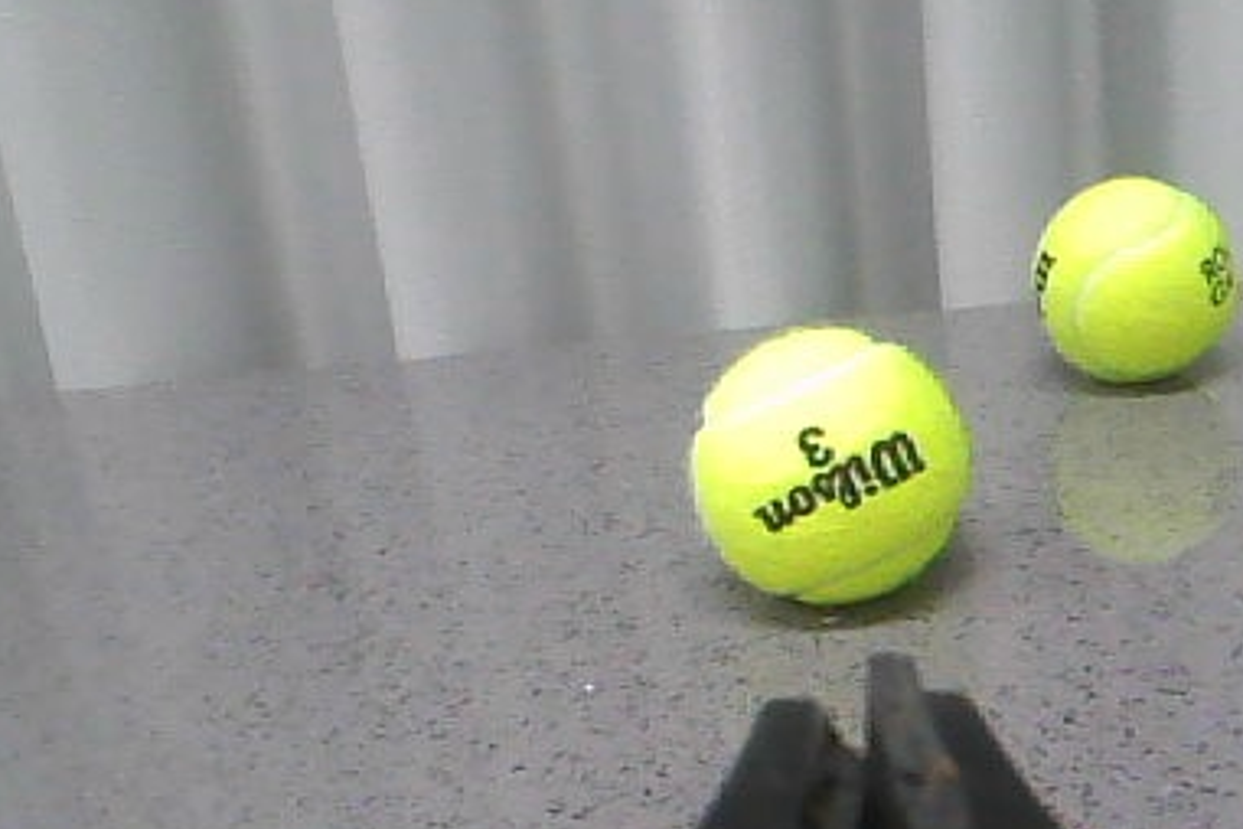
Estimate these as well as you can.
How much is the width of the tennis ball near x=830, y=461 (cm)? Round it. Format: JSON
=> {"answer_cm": 7}
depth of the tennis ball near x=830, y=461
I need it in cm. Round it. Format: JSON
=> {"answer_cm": 37}
